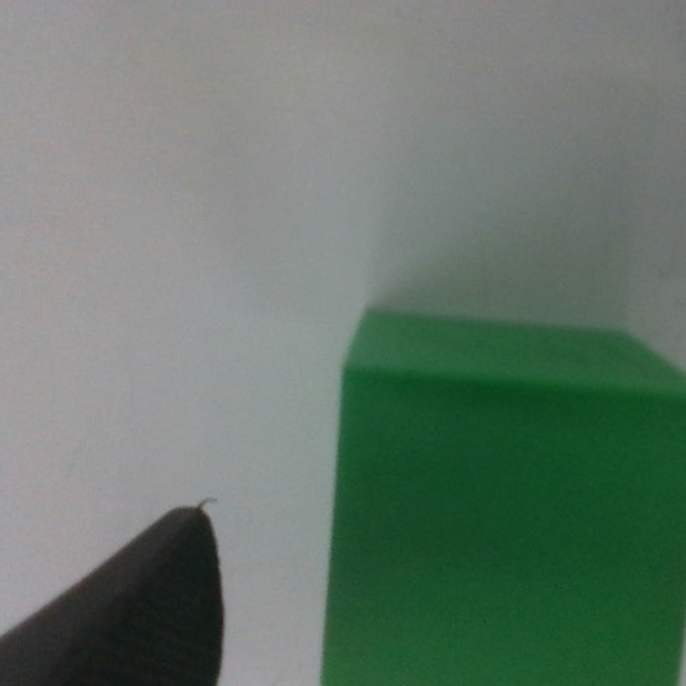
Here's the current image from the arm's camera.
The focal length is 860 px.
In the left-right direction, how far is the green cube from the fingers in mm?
6 mm to the right
